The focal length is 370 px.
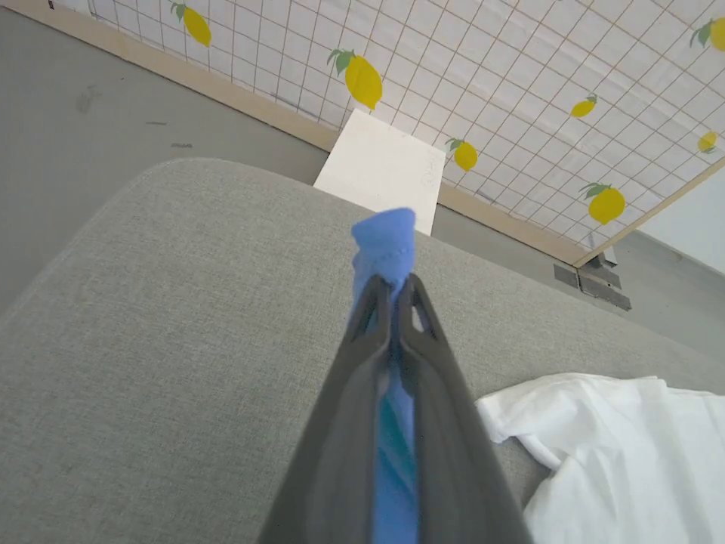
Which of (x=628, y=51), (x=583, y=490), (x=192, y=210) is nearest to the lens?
(x=583, y=490)

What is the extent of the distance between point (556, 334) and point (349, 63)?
62.5 centimetres

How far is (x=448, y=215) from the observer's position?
92.9 cm

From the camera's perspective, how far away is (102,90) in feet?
2.634

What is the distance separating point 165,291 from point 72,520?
13.2cm

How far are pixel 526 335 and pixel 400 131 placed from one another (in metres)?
0.593

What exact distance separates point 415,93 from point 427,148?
11.9 centimetres

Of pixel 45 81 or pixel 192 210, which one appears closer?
pixel 192 210

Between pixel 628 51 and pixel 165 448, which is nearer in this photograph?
pixel 165 448

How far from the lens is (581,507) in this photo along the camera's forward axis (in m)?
0.235

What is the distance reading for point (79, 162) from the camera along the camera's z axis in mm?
712

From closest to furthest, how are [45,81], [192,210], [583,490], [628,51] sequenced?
[583,490] → [192,210] → [628,51] → [45,81]

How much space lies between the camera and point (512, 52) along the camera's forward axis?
0.615m

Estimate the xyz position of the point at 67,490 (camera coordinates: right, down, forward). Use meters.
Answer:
(-0.147, 0.109, 0.187)

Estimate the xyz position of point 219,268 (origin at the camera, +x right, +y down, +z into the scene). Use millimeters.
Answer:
(-104, -3, 276)

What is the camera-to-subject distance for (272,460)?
21.8 centimetres

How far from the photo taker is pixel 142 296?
25.1 centimetres

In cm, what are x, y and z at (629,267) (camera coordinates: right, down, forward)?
(80.6, -1.5, 107.5)

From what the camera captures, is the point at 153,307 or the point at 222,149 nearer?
the point at 153,307

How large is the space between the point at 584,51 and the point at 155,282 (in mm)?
715

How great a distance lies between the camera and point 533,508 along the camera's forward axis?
0.230m

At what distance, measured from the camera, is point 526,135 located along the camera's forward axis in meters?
0.725

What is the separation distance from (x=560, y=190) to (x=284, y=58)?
650 millimetres
